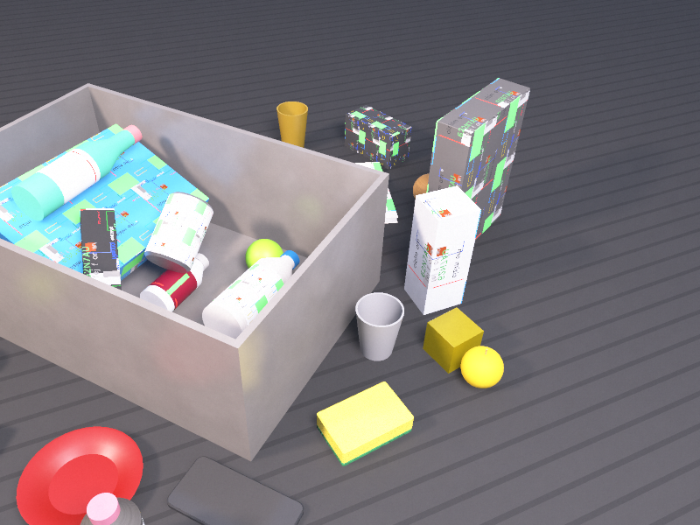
1. Camera distance of the bottle at [71, 174]? Use cm. Just the number.
95.5
2. Looking at this photo, what's the depth of the cup at [292, 122]? Use cm. Just the number.
135.3
3. Find the depth of the can at [179, 232]. Use cm. Just the number.
96.2
4. Guess how far point [175, 223] is from the lens. Use cm. Just the number.
96.4
5. What's the length of the vector from the cup at [292, 122] to the bottle at [71, 174]? Use cm. Just the number.
52.3
6. Which one is closer up, point [391, 286] or point [519, 429]?
point [519, 429]
7. Tell me the distance between the camera and point [412, 249]. Use cm. Just the number.
102.0
8. Checking: how far is the box at [479, 147] from my camera right now? Use cm. Just the number.
100.8
